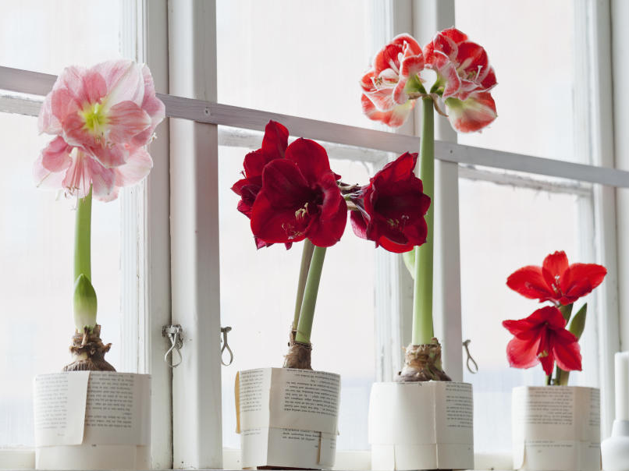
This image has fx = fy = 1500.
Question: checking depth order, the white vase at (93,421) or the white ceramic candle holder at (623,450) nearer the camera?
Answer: The white vase

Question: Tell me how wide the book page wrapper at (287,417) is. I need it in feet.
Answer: 0.4ft

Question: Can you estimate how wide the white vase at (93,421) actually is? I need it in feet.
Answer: 0.4ft

